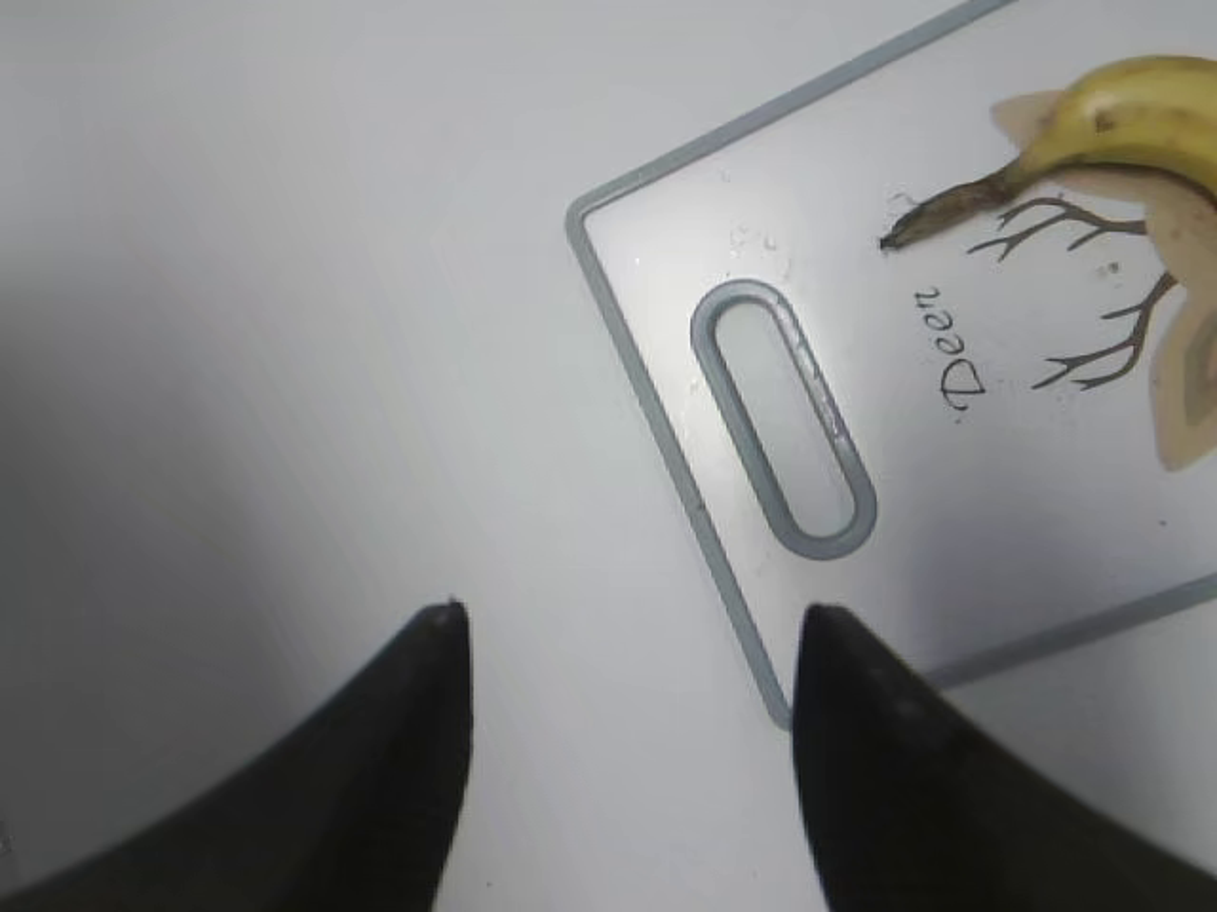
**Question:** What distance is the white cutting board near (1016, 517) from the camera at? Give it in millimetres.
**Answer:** I'd say 332 mm.

